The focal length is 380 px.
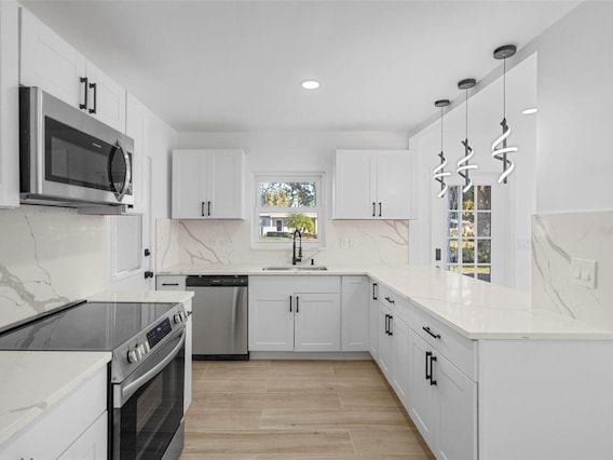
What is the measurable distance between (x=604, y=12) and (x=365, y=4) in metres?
1.04

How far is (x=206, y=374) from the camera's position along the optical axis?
3.44 meters

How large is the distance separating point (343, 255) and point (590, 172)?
275 centimetres

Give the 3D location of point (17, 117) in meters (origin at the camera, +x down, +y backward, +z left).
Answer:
(-0.41, -1.36, 1.05)

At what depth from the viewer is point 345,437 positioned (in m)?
2.45

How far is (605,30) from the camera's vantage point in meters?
1.73

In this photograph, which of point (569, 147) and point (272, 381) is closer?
point (569, 147)

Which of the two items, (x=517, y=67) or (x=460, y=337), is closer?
(x=460, y=337)

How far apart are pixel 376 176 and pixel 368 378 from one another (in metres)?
2.00

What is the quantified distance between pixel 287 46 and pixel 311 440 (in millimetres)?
2397

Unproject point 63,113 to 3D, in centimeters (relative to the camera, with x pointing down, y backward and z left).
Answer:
(-47, -153, 99)

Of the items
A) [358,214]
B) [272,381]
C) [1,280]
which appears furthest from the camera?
[358,214]

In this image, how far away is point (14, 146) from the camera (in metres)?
1.33

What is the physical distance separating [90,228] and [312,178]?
8.45 feet

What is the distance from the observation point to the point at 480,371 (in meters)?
1.65

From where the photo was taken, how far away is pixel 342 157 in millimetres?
4060

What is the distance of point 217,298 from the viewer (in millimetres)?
3722

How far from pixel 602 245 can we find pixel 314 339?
2.60 metres

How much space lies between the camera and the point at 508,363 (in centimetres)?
167

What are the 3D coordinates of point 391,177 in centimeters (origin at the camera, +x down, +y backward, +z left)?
(-55, -410, -89)

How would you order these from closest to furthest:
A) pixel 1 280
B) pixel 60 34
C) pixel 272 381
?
1. pixel 1 280
2. pixel 60 34
3. pixel 272 381

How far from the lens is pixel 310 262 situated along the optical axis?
4309 millimetres

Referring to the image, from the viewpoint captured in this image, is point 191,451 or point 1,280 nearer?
point 1,280
